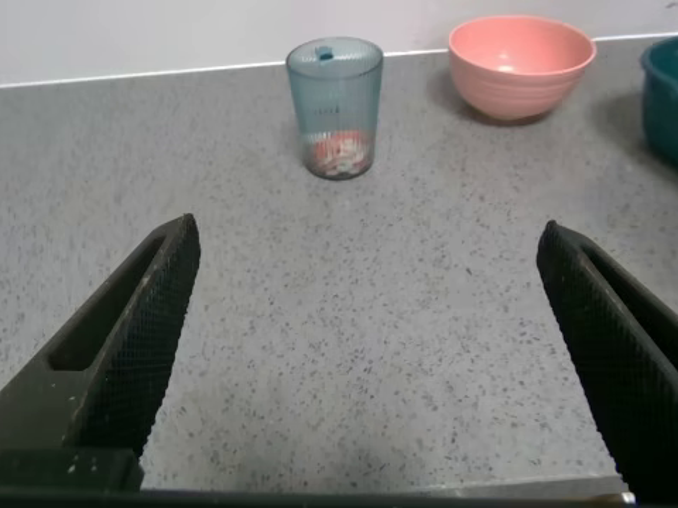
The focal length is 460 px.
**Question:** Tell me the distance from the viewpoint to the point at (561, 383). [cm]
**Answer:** 29.6 centimeters.

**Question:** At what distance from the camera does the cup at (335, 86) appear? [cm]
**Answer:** 37.3 centimeters.

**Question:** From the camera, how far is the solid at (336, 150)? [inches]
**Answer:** 16.6 inches.

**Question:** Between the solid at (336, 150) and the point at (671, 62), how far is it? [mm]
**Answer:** 338 millimeters.

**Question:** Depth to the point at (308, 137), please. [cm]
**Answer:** 42.0 centimeters.

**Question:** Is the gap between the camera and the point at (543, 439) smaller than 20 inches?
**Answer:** Yes.

